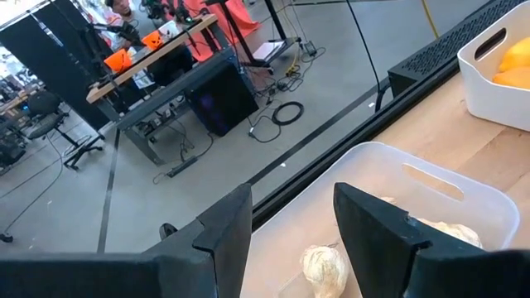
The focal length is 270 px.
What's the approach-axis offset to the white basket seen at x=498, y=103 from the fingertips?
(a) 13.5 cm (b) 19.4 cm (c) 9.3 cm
b

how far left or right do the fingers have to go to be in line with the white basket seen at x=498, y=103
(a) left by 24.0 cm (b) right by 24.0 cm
b

